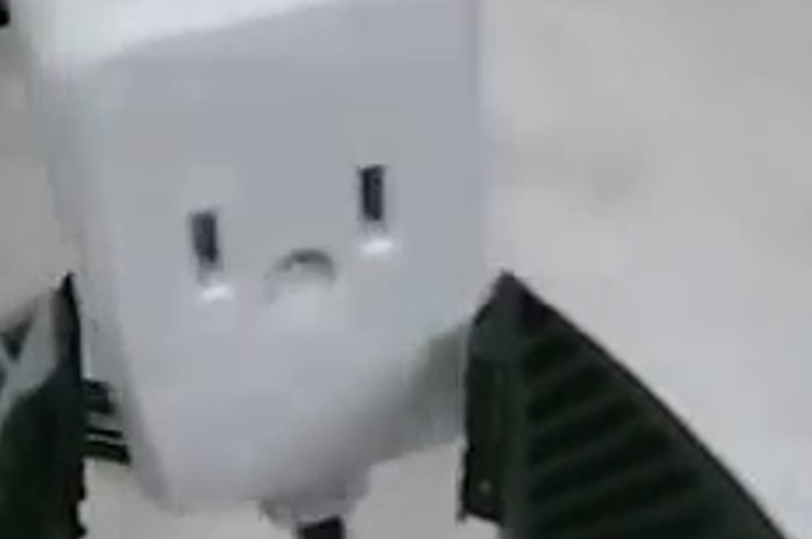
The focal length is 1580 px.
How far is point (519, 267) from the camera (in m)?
0.187
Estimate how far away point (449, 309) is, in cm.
12.3
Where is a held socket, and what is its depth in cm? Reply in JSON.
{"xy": [267, 211], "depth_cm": 11.7}
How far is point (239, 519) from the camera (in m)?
0.204
